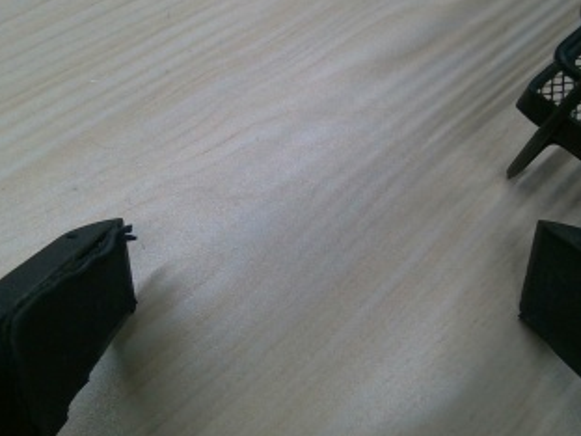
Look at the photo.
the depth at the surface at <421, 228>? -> 11.7 cm
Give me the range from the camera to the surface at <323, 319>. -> 10.7 cm
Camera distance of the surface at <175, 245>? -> 11.4 cm
